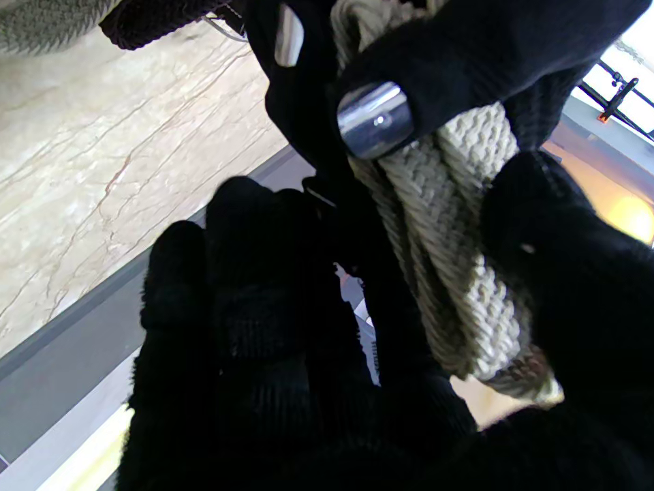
Figure out the depth difference between the point at <238, 50> and the closer belt at <448, 225>
Give it in millimeters. Number only.
224
quick q: the point at <73, 275> farther from cam than the point at <16, 134>? Reply YES or NO.
YES
If you measured from the camera, would the point at <97, 123> or the point at <41, 110> be closer?
point at <41, 110>
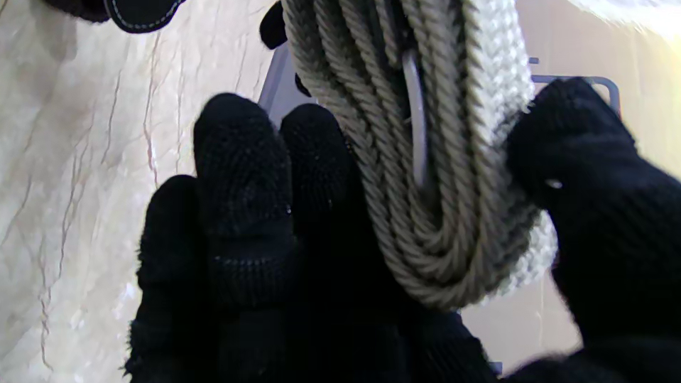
Figure out the depth difference between the point at <66, 213> and the closer point at <226, 229>
Give it in millimeters. Number only.
200
quick q: the point at <195, 79> farther from cam than the point at <83, 140>? Reply YES or NO.
YES
If you measured from the camera, would the point at <630, 69> or the point at <307, 192> be closer?
point at <307, 192>
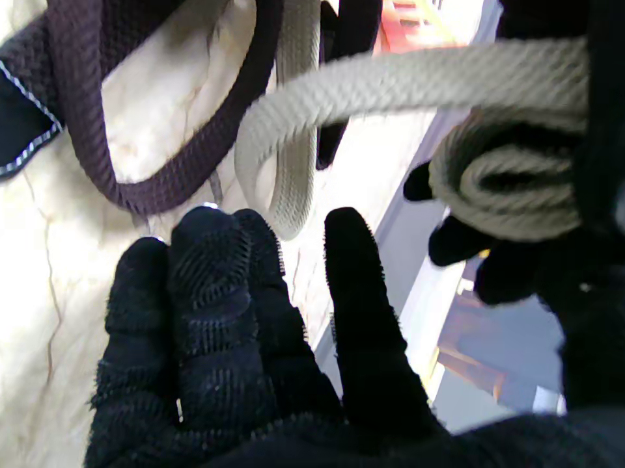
Figure out the depth difference between the point at <71, 288> and the closer point at <185, 257>
Give it in millimeters. Number only.
75
quick q: the point at <352, 108> farther from cam than the point at <207, 94>? Reply YES or NO.
NO
If you measured from the camera, would the point at <235, 242> or the point at <415, 318> be closer?
point at <235, 242>
